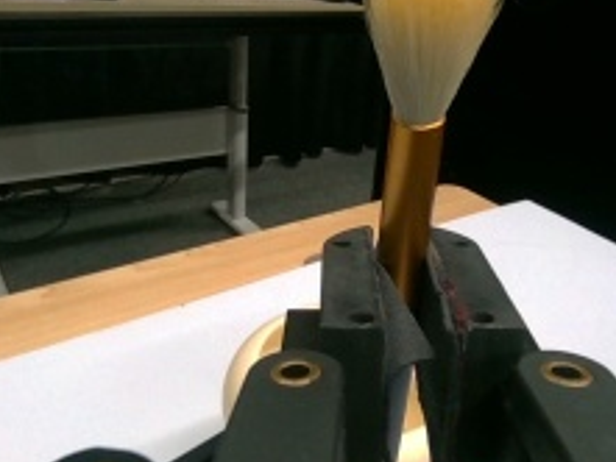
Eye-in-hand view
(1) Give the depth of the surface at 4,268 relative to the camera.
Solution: 1643 millimeters
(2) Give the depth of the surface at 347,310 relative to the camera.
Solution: 82 millimeters
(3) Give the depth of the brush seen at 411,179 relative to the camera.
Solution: 94 millimeters
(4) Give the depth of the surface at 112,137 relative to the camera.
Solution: 1625 millimeters
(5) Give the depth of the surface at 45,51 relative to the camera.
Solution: 1480 millimeters
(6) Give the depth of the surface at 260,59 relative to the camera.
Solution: 2094 millimeters
